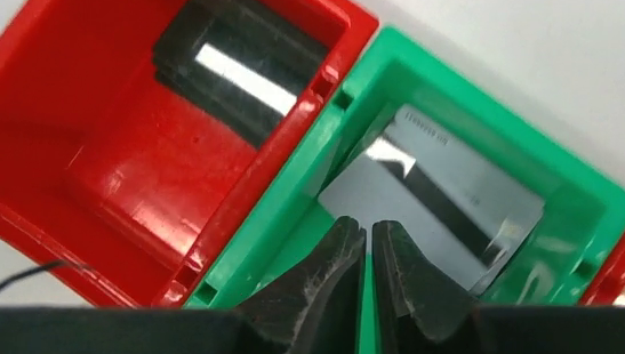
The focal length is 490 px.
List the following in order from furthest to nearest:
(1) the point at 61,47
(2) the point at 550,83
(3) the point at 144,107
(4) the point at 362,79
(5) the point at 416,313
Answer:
(3) the point at 144,107
(2) the point at 550,83
(1) the point at 61,47
(4) the point at 362,79
(5) the point at 416,313

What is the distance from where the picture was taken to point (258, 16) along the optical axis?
0.253 m

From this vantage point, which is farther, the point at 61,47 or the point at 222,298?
the point at 61,47

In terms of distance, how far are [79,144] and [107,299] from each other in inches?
3.48

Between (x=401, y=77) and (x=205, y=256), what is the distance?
0.104 metres

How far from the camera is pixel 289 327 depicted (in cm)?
6.7

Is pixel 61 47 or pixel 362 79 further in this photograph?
pixel 61 47

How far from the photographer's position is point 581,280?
0.570 ft

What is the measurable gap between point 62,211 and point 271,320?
0.736 ft

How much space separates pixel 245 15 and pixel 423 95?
10.5 centimetres

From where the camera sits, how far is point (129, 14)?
24.1 centimetres

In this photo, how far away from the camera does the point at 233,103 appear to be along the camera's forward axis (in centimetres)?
25.8

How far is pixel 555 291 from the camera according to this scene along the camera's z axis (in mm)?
176

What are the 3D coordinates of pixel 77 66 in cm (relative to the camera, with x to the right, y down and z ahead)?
(-10.6, -5.1, 23.9)

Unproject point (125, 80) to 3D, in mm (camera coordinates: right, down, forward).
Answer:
(-97, -51, 271)

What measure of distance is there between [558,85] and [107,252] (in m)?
0.246

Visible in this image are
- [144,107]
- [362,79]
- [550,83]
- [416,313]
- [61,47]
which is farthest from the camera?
[144,107]

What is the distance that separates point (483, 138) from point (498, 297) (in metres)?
0.077

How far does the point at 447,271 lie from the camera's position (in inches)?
9.44

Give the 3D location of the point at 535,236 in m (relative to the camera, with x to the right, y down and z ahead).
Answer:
(0.109, 0.030, 0.231)

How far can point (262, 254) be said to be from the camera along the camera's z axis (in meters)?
0.208

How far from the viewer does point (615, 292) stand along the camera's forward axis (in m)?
0.170
